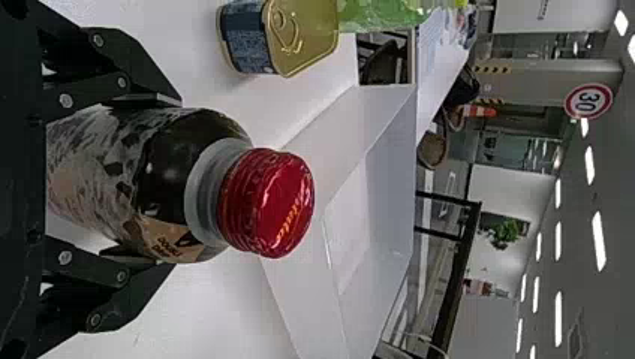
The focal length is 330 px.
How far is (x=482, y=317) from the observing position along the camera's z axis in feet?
4.63

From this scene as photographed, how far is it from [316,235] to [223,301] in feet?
0.41

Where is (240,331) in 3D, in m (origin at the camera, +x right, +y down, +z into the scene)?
(-0.081, 0.160, 0.337)

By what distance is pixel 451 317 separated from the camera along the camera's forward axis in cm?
139.9

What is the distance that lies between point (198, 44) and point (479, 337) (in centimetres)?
156.3

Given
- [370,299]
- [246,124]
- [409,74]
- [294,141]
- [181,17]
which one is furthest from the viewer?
[409,74]

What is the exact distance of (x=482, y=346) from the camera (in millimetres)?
1320

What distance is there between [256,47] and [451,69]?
1.64 m

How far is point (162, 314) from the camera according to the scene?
24.2 cm

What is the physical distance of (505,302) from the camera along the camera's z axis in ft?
4.67

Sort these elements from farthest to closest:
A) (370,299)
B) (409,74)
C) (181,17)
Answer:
(409,74) → (370,299) → (181,17)

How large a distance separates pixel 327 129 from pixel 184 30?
0.585 feet

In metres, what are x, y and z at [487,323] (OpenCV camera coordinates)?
(0.731, 0.629, 1.386)

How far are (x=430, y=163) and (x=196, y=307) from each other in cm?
146.0

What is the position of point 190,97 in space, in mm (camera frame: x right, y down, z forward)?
(-89, -57, 228)

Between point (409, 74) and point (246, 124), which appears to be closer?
point (246, 124)

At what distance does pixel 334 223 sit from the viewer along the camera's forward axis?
1.576 feet

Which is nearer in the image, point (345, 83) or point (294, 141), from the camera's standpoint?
point (294, 141)

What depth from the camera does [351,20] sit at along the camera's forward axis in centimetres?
28.5

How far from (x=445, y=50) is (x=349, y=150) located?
1.36m

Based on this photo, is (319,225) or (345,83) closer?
(319,225)

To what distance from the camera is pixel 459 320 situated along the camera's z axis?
4.724 feet

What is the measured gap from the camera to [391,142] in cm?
49.0
